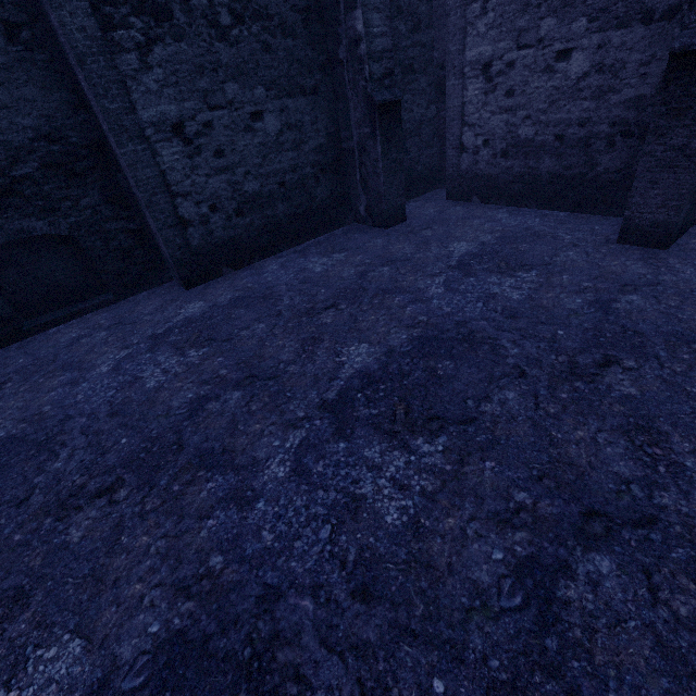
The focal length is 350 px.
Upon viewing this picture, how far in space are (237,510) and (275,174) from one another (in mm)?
6128

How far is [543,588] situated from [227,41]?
25.3 feet

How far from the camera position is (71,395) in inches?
170

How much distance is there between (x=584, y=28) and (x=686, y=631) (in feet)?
24.2

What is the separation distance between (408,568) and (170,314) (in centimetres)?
525

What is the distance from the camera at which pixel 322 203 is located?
7.56m

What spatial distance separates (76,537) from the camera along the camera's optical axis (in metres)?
2.72

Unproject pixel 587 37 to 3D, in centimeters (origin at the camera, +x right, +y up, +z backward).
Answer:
(363, 469, -526)

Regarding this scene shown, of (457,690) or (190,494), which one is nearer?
(457,690)

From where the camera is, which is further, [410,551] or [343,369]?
[343,369]

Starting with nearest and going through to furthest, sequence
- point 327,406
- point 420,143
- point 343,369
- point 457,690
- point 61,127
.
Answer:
1. point 457,690
2. point 327,406
3. point 343,369
4. point 61,127
5. point 420,143

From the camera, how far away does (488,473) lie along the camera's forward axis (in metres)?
2.60

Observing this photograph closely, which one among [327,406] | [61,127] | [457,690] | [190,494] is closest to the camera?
[457,690]

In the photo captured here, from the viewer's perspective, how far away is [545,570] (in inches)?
80.7

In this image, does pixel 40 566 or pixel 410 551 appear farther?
pixel 40 566

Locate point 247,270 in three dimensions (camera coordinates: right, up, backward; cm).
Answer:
(-198, 153, -686)

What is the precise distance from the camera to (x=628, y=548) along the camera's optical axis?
6.79ft

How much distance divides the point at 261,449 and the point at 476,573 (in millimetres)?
1922

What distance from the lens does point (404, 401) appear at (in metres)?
3.33

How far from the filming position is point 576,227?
5.95 meters

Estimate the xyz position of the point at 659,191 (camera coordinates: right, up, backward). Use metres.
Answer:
(4.11, 2.06, -4.59)

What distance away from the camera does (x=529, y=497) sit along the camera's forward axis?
2406 millimetres

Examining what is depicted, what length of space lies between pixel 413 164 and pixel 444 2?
2993 millimetres
